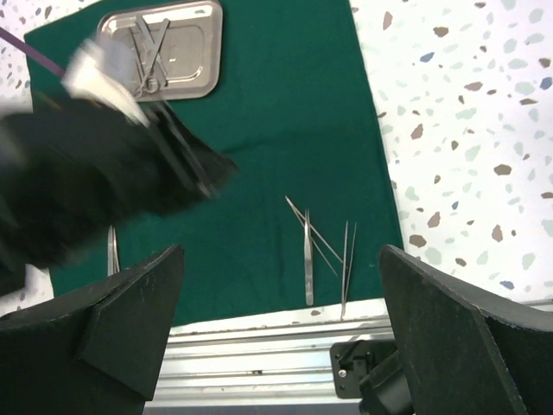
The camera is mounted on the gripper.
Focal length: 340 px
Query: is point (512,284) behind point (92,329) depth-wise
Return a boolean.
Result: True
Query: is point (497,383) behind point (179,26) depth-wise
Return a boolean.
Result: False
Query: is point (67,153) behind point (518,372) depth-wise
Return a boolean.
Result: True
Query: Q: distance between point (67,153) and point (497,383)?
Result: 204 millimeters
